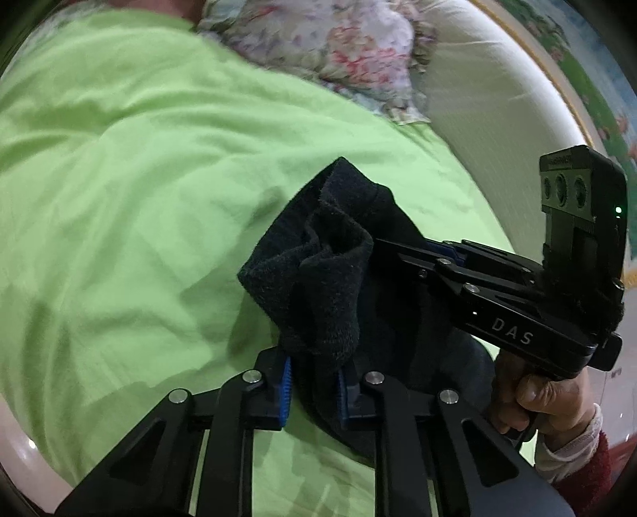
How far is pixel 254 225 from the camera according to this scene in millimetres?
165

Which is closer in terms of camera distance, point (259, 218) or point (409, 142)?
point (259, 218)

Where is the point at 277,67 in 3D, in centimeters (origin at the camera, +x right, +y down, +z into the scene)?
(-5.2, -27.9, 25.8)

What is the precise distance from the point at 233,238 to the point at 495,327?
0.533 ft

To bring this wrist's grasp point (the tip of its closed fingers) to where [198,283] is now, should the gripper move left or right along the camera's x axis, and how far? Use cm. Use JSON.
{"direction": "left", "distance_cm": 6.7}

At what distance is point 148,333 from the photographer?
104 mm

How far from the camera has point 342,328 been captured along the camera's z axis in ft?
0.30

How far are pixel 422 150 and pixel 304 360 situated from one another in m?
0.47

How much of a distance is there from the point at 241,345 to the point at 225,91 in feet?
0.82

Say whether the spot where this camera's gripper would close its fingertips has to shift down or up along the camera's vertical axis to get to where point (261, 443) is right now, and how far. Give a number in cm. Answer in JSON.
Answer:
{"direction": "down", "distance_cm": 6.6}

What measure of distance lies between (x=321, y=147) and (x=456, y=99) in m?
0.45

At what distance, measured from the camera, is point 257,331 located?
138 mm

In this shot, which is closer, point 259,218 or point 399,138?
point 259,218

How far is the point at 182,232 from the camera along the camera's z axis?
0.14 m

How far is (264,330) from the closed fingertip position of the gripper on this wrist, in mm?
32

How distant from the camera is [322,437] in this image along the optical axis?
0.13m

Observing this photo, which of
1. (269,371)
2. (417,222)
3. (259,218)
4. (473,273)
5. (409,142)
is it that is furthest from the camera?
(409,142)

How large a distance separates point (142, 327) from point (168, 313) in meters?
0.02

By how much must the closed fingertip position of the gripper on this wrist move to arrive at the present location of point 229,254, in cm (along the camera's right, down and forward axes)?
(-5.3, -4.2, 1.7)

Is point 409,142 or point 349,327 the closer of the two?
point 349,327

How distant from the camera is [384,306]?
0.16 m

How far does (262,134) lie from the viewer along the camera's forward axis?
0.658ft

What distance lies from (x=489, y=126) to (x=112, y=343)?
27.63 inches

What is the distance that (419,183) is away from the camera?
0.34m

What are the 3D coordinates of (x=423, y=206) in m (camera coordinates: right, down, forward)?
(0.153, -0.083, 0.316)

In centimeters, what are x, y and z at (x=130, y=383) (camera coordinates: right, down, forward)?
(-9.3, 5.9, 8.7)

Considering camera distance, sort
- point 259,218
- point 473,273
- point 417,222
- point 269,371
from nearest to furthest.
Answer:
point 269,371, point 473,273, point 259,218, point 417,222
